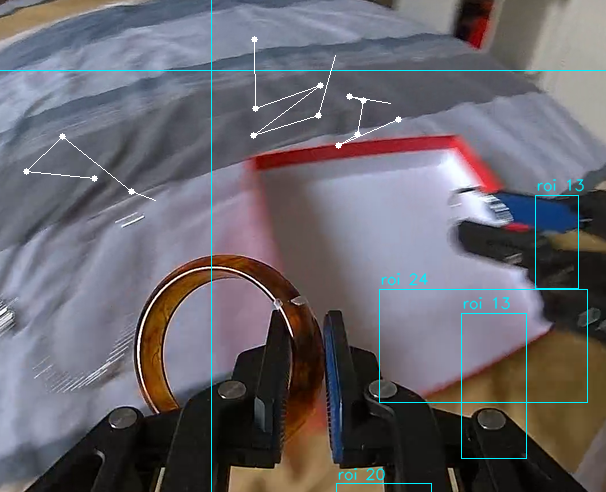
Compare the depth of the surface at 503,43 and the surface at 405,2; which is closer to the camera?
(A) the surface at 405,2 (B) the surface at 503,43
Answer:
(B) the surface at 503,43
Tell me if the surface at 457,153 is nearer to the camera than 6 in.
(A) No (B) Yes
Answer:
(A) No
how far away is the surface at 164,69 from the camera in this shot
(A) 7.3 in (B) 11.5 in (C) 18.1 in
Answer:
(C) 18.1 in
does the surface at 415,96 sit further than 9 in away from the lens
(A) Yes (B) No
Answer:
(A) Yes
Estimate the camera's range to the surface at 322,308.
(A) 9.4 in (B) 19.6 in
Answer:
(A) 9.4 in
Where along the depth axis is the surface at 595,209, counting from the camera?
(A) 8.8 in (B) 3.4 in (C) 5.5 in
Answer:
(C) 5.5 in
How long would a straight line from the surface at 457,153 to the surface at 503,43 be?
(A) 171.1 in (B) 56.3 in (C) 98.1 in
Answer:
(B) 56.3 in
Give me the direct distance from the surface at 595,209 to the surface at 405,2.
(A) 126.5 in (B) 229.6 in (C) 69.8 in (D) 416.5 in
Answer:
(C) 69.8 in
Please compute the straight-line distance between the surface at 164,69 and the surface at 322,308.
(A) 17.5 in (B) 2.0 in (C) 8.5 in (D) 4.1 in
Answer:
(A) 17.5 in
